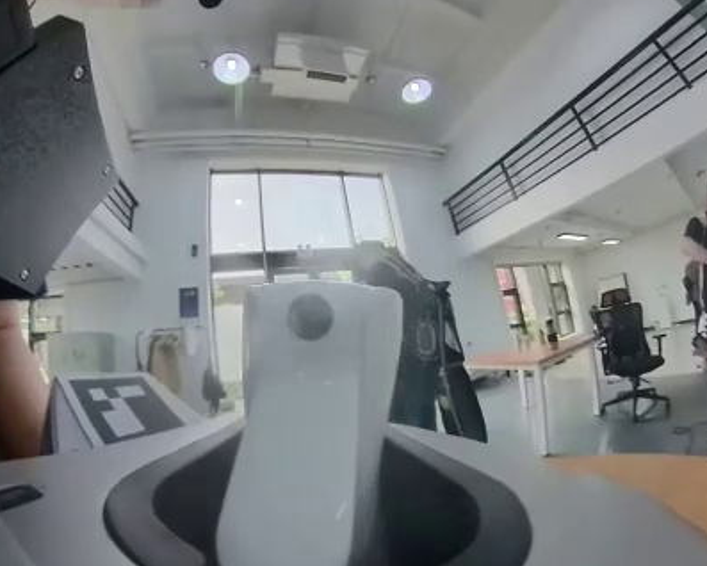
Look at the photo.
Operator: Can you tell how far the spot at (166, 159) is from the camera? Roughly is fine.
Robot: ~493 centimeters
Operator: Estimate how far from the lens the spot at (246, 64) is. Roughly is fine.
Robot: ~380 centimeters
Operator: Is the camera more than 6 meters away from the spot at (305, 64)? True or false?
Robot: False
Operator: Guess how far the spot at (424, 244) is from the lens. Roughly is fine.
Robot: ~687 centimeters
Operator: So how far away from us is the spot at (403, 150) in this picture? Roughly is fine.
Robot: ~676 centimeters
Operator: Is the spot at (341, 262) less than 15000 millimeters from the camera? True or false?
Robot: True
